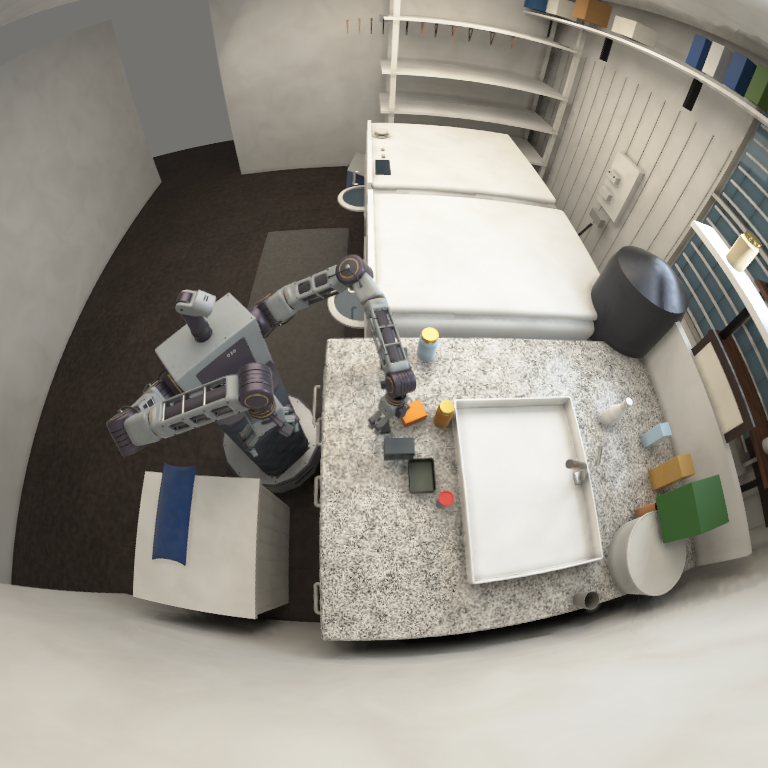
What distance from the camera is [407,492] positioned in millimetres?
1202

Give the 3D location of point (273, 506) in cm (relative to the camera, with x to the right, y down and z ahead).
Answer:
(-54.7, 60.7, 166.5)

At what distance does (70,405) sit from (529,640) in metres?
3.50

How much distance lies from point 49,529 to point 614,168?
5203 millimetres

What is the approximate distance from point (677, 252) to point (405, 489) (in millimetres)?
2232

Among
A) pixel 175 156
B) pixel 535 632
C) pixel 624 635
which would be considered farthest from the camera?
pixel 175 156

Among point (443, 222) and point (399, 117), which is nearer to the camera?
point (443, 222)

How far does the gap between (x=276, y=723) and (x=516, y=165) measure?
316.9 cm

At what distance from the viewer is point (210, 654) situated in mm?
838

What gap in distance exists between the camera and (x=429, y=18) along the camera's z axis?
6.443ft

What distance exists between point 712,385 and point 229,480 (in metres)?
2.11

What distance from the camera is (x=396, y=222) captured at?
1791mm

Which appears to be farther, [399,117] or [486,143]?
[399,117]

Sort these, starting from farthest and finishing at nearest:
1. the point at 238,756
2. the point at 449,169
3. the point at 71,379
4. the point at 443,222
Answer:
the point at 71,379
the point at 449,169
the point at 443,222
the point at 238,756

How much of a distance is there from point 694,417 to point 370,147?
2603mm

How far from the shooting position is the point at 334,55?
265.8cm

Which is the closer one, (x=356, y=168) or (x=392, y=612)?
(x=392, y=612)

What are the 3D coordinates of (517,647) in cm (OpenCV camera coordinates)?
(44.2, 87.2, 91.8)

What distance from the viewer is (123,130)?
2788 mm

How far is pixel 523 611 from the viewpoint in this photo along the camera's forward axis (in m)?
0.99

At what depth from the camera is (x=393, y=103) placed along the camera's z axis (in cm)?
258.1

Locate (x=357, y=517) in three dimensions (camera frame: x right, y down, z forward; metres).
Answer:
(-0.089, 0.447, 1.154)

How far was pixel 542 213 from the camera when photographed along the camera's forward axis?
1942 mm
